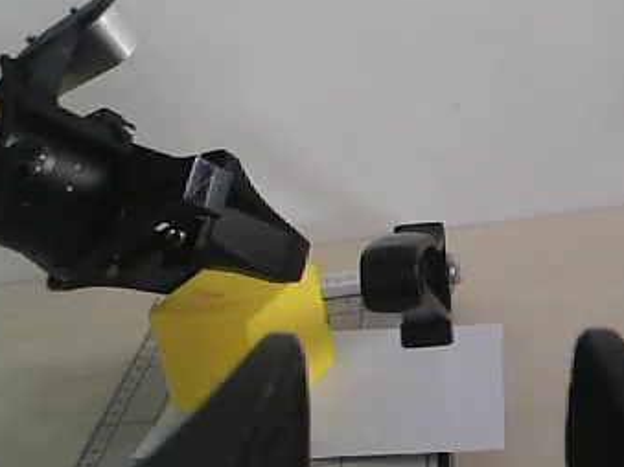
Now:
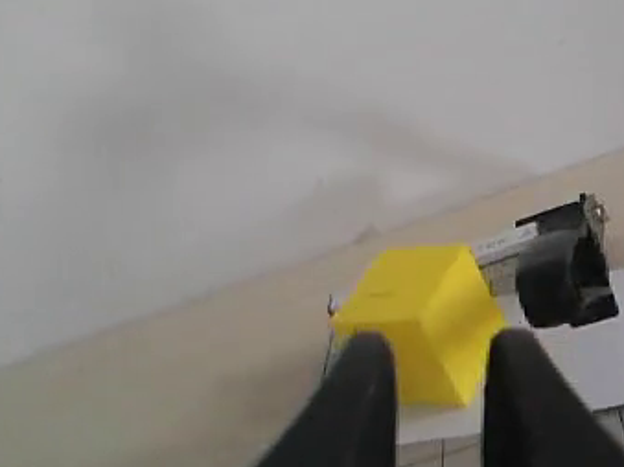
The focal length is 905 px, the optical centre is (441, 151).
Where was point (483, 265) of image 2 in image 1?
[326, 297]
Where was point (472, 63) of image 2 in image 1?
[361, 102]
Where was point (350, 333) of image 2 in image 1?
[166, 327]
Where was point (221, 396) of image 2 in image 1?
[3, 384]
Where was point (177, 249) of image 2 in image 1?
hidden
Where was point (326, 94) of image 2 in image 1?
[205, 97]
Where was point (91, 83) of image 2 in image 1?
out of view
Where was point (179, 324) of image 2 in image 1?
out of view
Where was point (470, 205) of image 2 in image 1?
[324, 246]
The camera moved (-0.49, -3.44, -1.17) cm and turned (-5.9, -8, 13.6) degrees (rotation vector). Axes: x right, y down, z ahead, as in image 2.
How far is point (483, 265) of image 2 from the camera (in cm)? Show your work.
Match in image 1: (326, 297)
Lens distortion: small
With the camera's turn undone = (326, 297) rotated by (5.9, 8, -13.6) degrees = (478, 210)
Shift in y = 210 − 265 = -55 px
Pixels from centre = 210 − 151 = 59 px
Depth = (focal length × move down − pixels from centre × move ahead) / shift = (905 × (-3.44) − 59 × (-1.17)) / (-55) = (-3113.2 − (-69.03)) / (-55) = -3044.17 / (-55) = 55.3 cm
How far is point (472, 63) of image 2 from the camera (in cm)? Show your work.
Match in image 1: (361, 102)
Lens distortion: small
With the camera's turn undone = (361, 102) rotated by (5.9, 8, -13.6) degrees = (466, 14)
Shift in y = 14 − 63 = -49 px
Pixels from centre = 14 − 151 = -137 px
Depth = (focal length × move down − pixels from centre × move ahead) / shift = (905 × (-3.44) − (-137) × (-1.17)) / (-49) = (-3113.2 − 160.29) / (-49) = -3273.49 / (-49) = 66.8 cm
